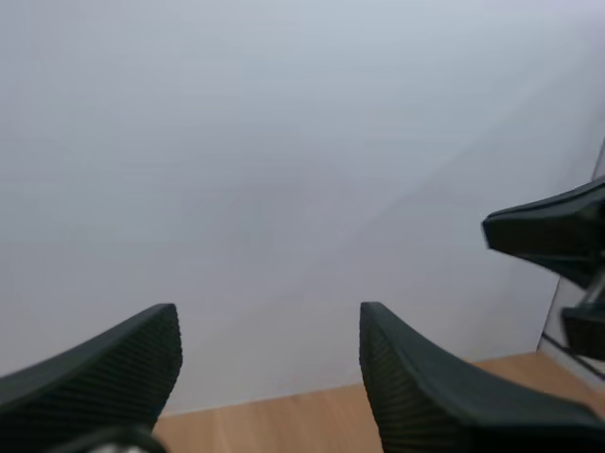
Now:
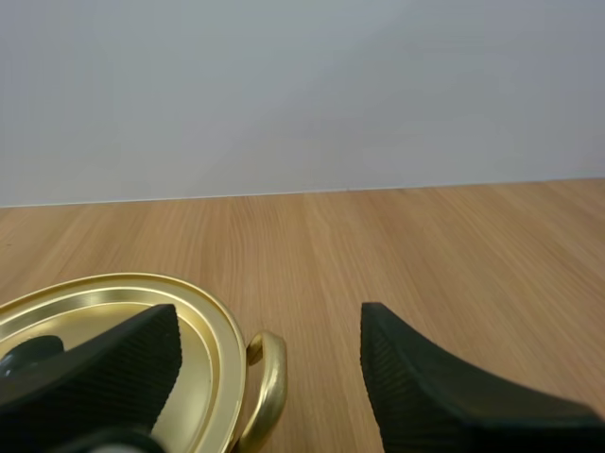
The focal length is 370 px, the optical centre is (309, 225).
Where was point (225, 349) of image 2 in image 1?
out of view
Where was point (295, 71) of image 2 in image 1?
[209, 328]
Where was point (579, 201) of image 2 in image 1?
hidden
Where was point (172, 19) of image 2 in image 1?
[109, 305]
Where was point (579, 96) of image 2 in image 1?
[424, 320]
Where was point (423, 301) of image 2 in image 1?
out of view
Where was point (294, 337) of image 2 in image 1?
out of view
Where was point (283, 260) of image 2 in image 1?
out of view
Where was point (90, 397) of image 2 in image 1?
on the gripper
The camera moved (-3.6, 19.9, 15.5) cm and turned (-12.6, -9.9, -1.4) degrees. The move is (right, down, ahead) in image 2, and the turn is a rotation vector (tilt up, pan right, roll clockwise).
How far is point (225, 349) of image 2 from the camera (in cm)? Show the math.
In image 1: out of view, so can't triangulate
Depth by eye ≈ 18.9 cm
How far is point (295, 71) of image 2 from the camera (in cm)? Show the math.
In image 1: (209, 328)
Lens distortion: small
Corrected for the turn = (209, 328) rotated by (12.6, 9.9, 1.4) degrees = (276, 241)
Disparity in y = 241 - 71 = 170 px
Pixels from centre = 241 - 225 = 16 px
Depth = (focal length × move down - pixels from centre × move ahead) / disparity = (370 × 19.9 - 16 × 15.5) / 170 = (7363 - 248) / 170 = 7115 / 170 = 41.9 cm
